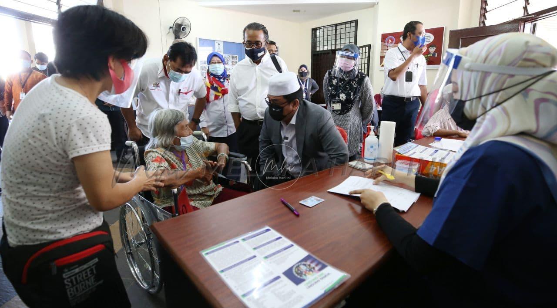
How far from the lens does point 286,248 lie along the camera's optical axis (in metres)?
0.85

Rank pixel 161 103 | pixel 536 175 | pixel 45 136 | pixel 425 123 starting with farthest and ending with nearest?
pixel 161 103
pixel 425 123
pixel 45 136
pixel 536 175

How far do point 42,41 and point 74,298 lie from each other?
278 inches

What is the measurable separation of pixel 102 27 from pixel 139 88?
1503 mm

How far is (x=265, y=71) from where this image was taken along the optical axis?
99.6 inches

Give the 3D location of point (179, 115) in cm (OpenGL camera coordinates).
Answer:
(-62, 24, -173)

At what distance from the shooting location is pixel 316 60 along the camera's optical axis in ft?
26.8

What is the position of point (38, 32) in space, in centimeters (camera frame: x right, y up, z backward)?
(-502, 256, -575)

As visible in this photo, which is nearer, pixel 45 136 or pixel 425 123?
pixel 45 136

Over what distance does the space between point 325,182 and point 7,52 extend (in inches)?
250

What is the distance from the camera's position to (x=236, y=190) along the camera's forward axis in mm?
2049

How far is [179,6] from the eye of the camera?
6008mm

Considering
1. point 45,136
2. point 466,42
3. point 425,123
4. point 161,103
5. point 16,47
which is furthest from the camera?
point 16,47

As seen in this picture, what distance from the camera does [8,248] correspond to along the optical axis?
0.90 metres

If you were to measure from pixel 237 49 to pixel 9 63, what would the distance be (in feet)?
14.2

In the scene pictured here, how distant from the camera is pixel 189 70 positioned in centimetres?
218

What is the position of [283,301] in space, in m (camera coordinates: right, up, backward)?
(0.01, -0.35, -0.65)

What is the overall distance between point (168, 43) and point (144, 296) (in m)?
5.69

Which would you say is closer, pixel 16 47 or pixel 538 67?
pixel 538 67

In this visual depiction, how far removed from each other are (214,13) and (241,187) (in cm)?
584

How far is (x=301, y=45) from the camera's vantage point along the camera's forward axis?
27.0ft

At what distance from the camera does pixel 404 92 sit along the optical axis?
298cm

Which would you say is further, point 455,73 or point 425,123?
point 425,123
